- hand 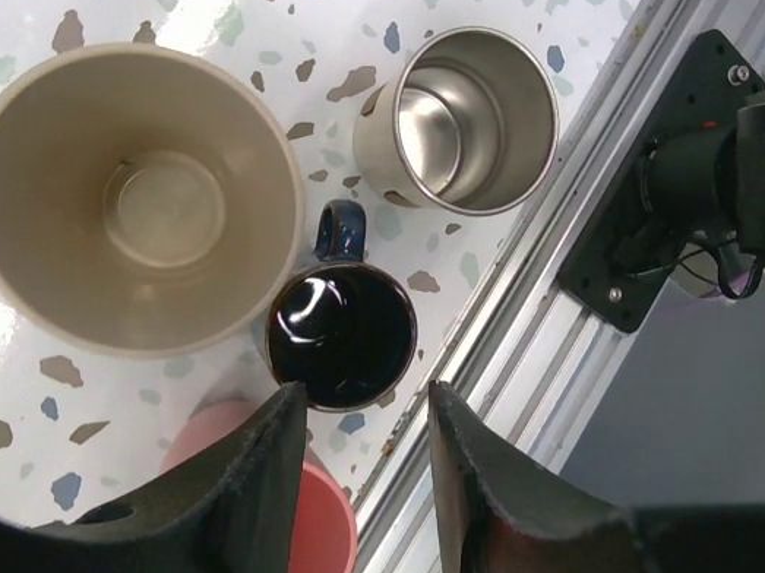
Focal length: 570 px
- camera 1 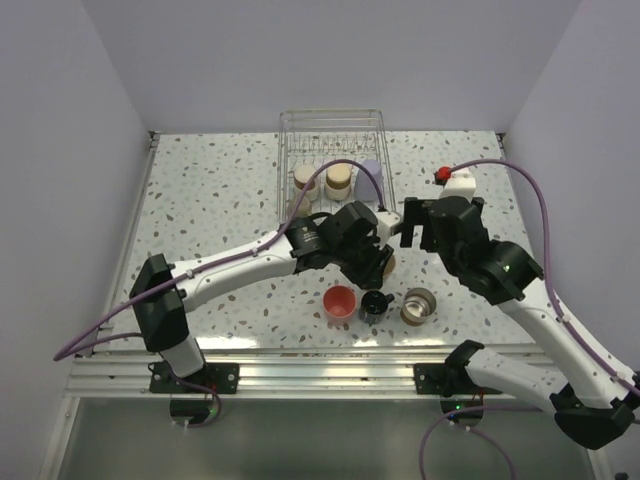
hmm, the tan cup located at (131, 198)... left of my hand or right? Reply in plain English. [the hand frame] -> That's left.
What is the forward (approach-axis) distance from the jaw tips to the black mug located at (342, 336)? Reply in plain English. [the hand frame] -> 8.6 centimetres from the fingertips.
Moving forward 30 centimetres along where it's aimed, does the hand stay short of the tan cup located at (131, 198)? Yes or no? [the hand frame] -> No.
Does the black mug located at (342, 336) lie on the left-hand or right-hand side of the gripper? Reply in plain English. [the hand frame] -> I'm going with left.
